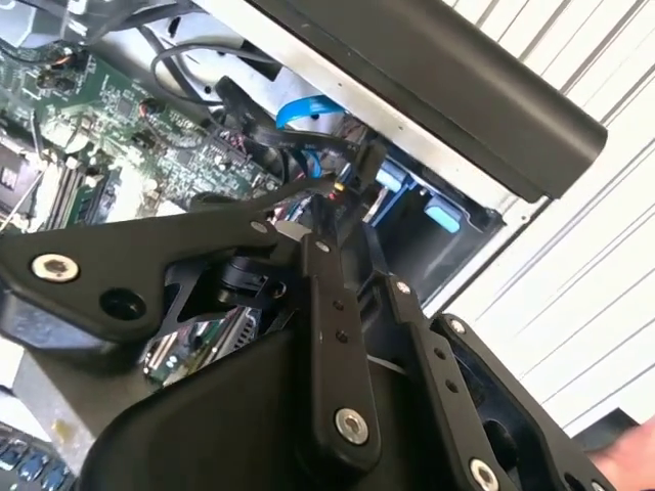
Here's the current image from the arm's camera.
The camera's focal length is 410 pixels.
What depth does the camera see the surface at (58,63) at?
31.3 centimeters

Please report the distance between the lens and the surface at (472,331).
12.1 centimeters

If you stretched a string from the surface at (58,25) straight to the surface at (521,203), how long would it be?
27.5 centimeters

